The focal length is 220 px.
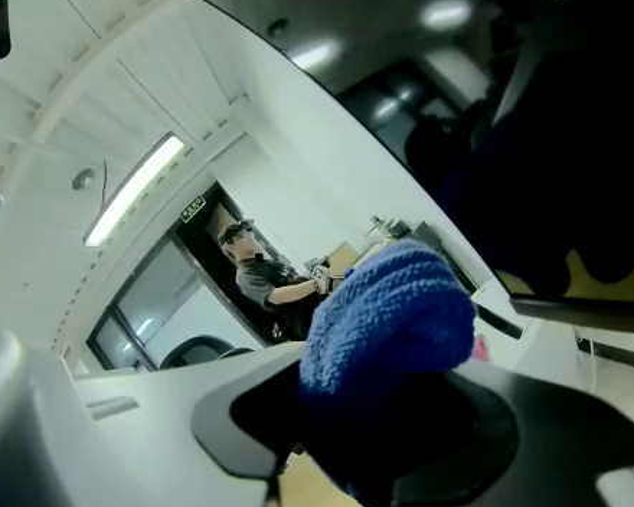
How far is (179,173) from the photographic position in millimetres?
2303

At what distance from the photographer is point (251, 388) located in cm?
6.8

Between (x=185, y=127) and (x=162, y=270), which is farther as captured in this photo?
(x=162, y=270)

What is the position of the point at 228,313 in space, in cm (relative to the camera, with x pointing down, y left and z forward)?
(75.4, 113.1, 272.4)

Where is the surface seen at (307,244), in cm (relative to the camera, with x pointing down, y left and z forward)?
(-10.3, 10.5, 241.8)

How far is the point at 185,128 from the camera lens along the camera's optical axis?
194.5 centimetres

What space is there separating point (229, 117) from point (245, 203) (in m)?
1.034

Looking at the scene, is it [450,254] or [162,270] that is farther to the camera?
[162,270]

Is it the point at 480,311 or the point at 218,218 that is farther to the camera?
the point at 218,218

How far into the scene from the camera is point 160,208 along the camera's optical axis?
7.637ft

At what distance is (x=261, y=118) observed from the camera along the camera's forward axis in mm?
2170

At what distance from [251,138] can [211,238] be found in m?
1.469

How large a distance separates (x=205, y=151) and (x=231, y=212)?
0.820 metres

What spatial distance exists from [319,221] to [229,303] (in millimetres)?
1523

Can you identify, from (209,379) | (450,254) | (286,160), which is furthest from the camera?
(286,160)

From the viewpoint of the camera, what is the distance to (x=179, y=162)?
2269mm

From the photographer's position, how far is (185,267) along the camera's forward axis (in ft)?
9.037

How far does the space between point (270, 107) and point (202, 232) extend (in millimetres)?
1978

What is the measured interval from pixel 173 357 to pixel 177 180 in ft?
7.728

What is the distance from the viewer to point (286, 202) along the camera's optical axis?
2.407m

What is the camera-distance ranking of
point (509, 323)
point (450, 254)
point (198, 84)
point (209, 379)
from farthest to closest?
point (198, 84) > point (450, 254) > point (509, 323) > point (209, 379)

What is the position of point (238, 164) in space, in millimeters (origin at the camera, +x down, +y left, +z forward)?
(-1001, 926, 2400)

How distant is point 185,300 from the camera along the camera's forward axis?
2778 millimetres
